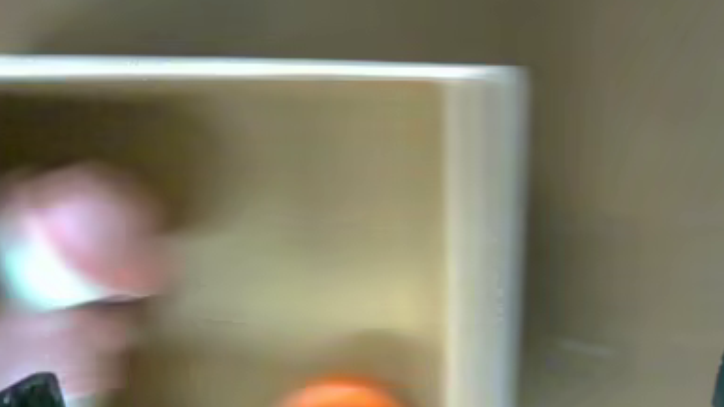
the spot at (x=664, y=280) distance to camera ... 0.272 m
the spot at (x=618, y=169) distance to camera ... 0.266 m
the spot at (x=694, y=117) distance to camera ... 0.265 m
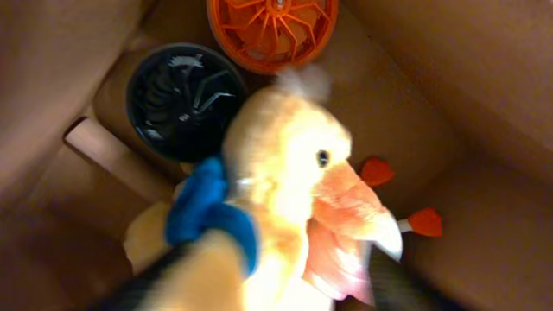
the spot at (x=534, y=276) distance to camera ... 0.117 m
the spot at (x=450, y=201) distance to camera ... 0.164 m
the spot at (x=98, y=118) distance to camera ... 0.141 m
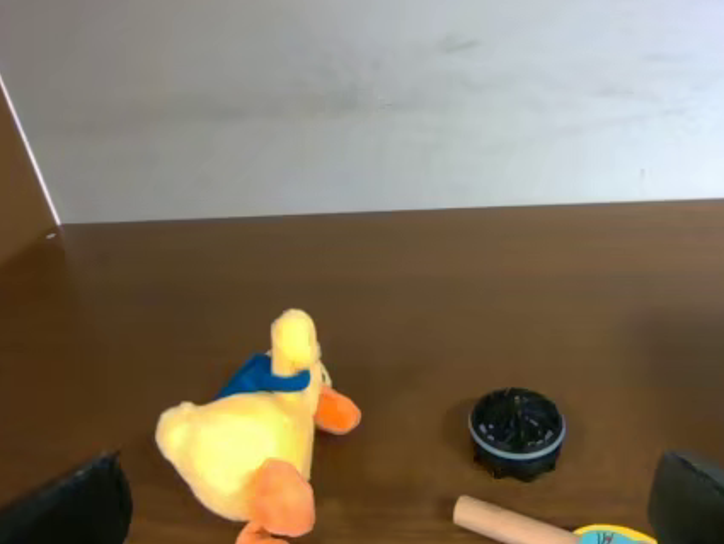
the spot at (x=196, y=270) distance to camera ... 0.574 m
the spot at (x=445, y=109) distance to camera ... 0.573 m
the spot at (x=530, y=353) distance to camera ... 0.383 m
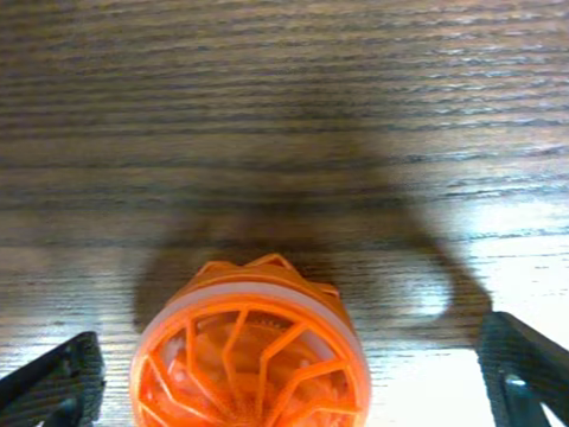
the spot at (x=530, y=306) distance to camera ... 0.100 m
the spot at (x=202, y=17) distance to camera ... 0.086 m
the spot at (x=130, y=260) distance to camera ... 0.101 m
